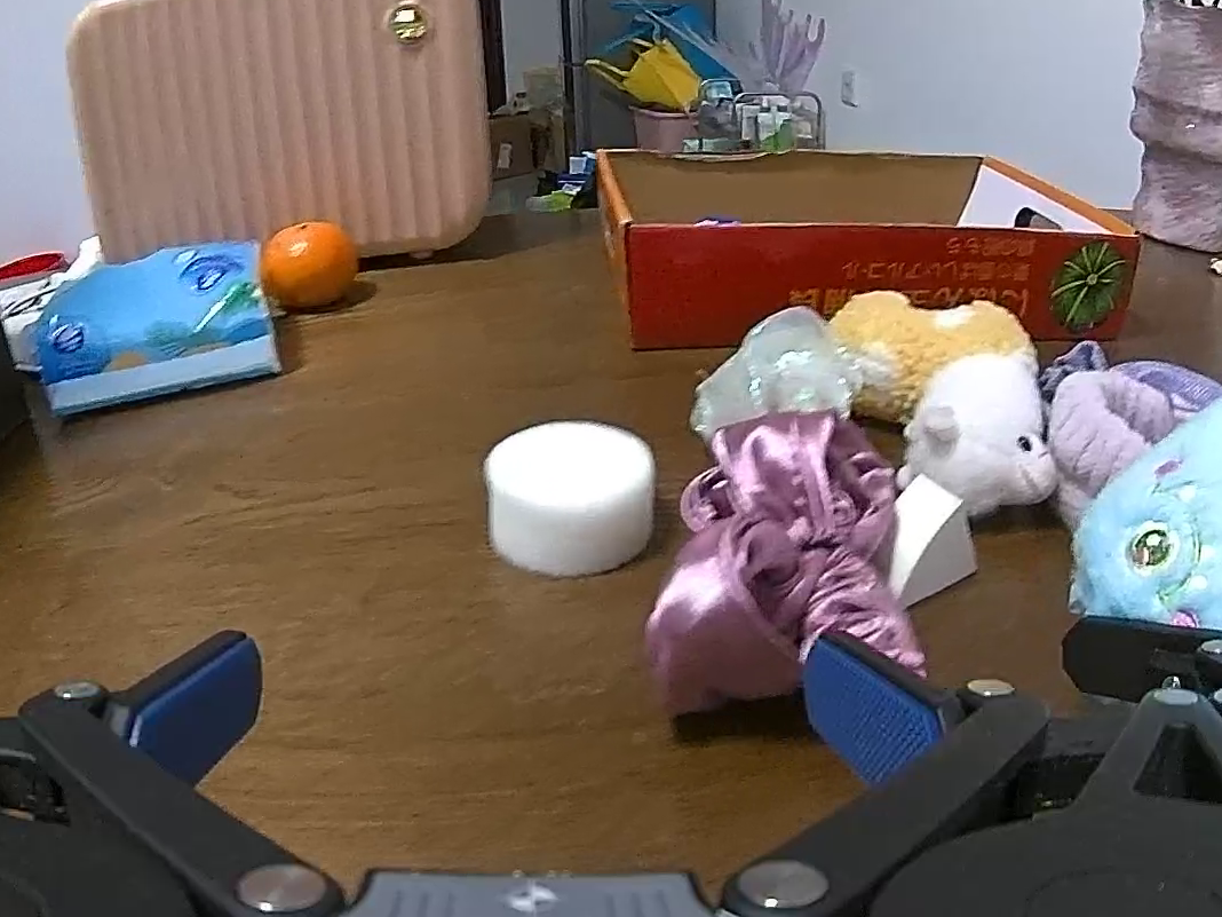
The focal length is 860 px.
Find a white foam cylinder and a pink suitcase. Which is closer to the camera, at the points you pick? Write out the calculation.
White foam cylinder: at (569, 485), depth ≈ 29.6 cm
Pink suitcase: at (276, 82), depth ≈ 54.9 cm
Comparison: 29.6 < 54.9
Closer: white foam cylinder
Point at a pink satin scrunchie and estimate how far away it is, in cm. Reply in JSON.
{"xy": [810, 574], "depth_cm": 23.8}
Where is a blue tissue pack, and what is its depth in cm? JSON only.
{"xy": [174, 321], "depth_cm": 43.1}
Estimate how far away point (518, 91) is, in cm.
473.3
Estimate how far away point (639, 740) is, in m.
0.233
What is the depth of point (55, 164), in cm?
253.3
